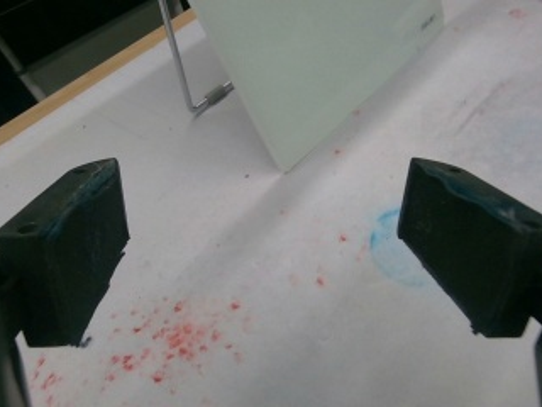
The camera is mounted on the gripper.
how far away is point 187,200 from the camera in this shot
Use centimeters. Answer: 25.3 centimeters
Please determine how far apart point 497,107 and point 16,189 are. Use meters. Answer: 0.380 meters
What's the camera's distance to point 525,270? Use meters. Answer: 0.075 meters
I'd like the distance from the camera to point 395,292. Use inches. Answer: 7.1 inches
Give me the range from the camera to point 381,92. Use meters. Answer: 0.285 meters
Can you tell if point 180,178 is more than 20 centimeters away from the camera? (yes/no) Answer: yes
